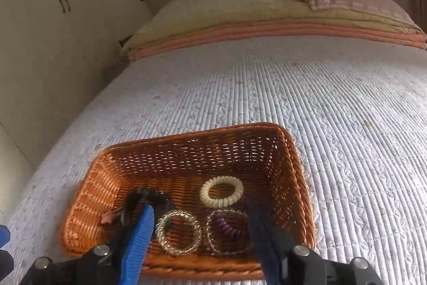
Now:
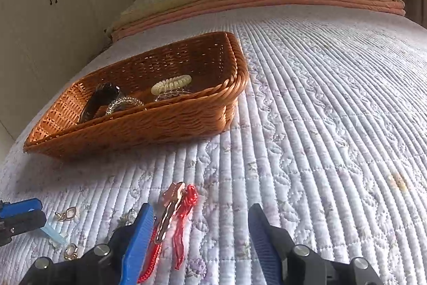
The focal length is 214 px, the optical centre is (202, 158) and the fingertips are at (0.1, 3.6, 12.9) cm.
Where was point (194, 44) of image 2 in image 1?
[243, 136]
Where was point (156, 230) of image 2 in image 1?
out of view
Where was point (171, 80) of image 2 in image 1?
[221, 185]
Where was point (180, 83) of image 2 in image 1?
[235, 199]
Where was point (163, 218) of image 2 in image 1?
out of view
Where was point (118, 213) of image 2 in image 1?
out of view
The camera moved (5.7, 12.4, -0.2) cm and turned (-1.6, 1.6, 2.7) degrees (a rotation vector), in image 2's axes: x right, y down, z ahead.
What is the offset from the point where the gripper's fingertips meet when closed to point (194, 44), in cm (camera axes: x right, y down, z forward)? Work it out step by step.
Match in image 1: (243, 136)
Lens distortion: too large to triangulate
Depth ≈ 27.7 cm
Right of the camera ≈ -1.1 cm
Down from the camera ≈ -16.3 cm
Offset = (right, down, depth) − fingertips = (-1.1, -16.3, 27.7) − (0.1, 3.6, 12.9) = (-1.2, -19.9, 14.8) cm
Would closing now pinch that exact spot? no
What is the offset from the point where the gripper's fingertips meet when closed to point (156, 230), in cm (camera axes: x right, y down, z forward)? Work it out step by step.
Match in image 1: out of view, so can't triangulate
Depth ≈ 15.1 cm
Right of the camera ≈ -3.4 cm
Down from the camera ≈ 5.4 cm
Offset = (right, down, depth) − fingertips = (-3.4, 5.4, 15.1) − (0.1, 3.6, 12.9) = (-3.5, 1.8, 2.2) cm
Would closing now pinch that exact spot? no
